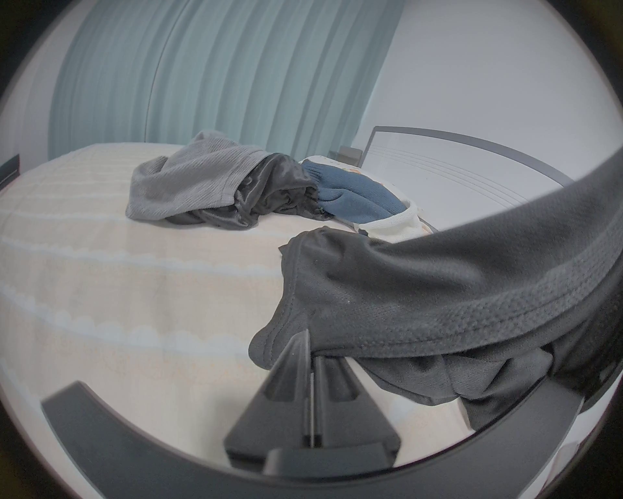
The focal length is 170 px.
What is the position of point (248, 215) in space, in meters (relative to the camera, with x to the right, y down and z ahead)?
(-0.084, -0.045, 0.215)

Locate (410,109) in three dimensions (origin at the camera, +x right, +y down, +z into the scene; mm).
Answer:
(600, -839, 737)

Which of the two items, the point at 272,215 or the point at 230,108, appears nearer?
the point at 272,215

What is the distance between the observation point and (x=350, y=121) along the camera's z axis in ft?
4.09

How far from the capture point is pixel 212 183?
0.18 metres

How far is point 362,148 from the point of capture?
1.19m

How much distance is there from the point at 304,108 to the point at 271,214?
132.1 centimetres

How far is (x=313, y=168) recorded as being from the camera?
1.023 ft

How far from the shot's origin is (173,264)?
0.13 m

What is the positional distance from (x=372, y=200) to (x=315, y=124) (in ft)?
4.36

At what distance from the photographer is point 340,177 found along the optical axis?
12.07 inches

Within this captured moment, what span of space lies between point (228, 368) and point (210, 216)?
0.555ft

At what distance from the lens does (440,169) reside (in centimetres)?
59.0

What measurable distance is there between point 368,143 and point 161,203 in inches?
51.58

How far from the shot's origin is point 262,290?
14.5 cm

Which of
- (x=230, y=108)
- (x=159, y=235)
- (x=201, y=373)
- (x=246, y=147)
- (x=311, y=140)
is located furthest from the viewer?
(x=311, y=140)

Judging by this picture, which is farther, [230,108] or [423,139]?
[230,108]

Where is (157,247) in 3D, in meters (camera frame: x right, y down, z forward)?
(-0.159, -0.002, 0.136)

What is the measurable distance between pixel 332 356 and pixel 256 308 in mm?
76

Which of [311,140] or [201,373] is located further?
[311,140]

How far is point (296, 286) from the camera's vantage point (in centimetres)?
13.7

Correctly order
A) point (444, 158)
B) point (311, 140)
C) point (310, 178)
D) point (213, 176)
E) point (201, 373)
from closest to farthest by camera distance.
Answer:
1. point (201, 373)
2. point (213, 176)
3. point (310, 178)
4. point (444, 158)
5. point (311, 140)
